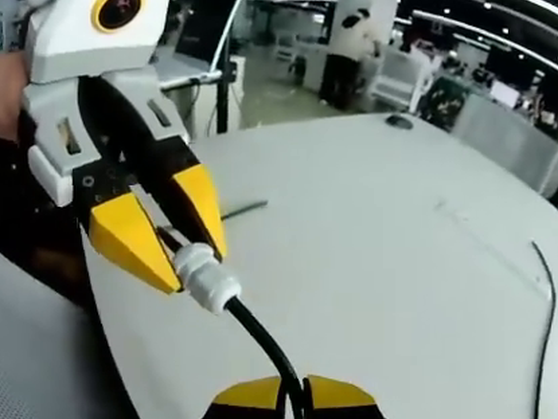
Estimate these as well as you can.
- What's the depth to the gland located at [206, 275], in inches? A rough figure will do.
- 4 inches
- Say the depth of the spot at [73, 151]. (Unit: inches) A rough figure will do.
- 4 inches
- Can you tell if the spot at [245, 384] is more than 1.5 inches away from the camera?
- Yes
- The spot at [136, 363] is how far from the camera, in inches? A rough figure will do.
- 9 inches
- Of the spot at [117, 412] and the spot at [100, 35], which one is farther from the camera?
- The spot at [117, 412]
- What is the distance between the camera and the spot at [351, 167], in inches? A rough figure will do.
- 23 inches
